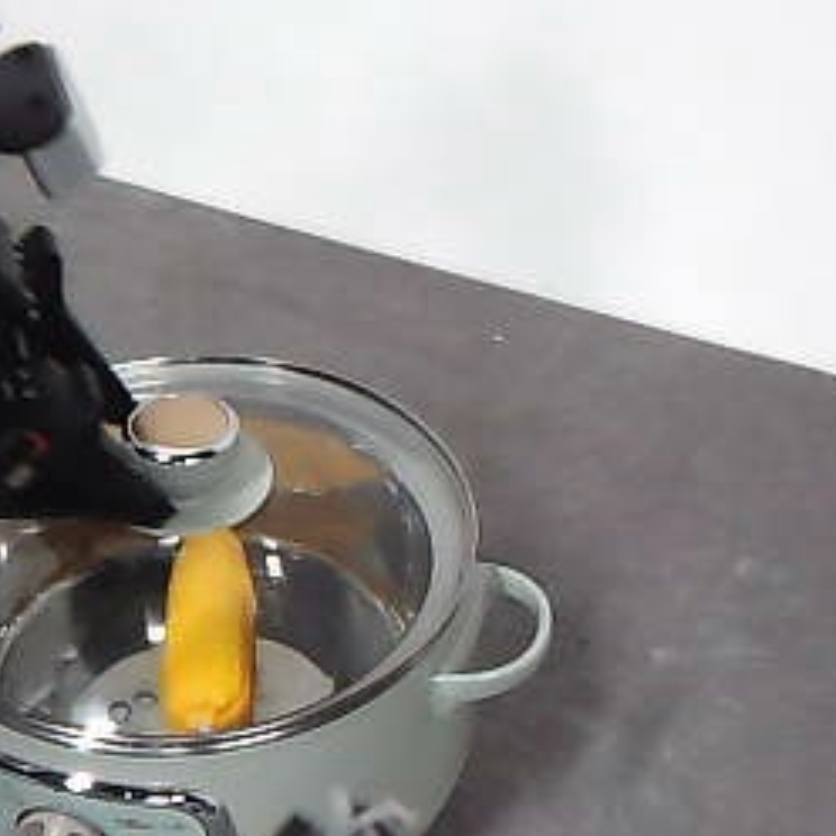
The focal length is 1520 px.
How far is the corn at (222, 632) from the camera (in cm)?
65.1
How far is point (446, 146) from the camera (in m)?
0.965
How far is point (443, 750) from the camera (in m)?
0.621
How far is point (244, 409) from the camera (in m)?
0.681
